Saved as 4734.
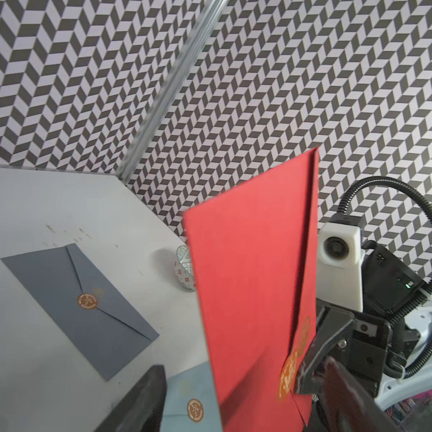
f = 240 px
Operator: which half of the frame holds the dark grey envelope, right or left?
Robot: left
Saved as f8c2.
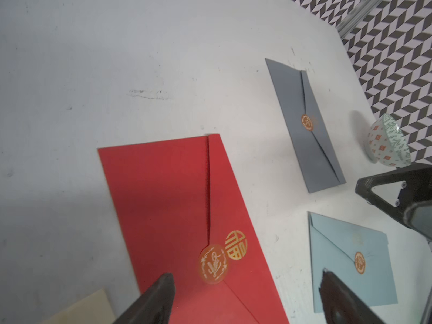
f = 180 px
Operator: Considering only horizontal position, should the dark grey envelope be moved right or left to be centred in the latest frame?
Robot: left
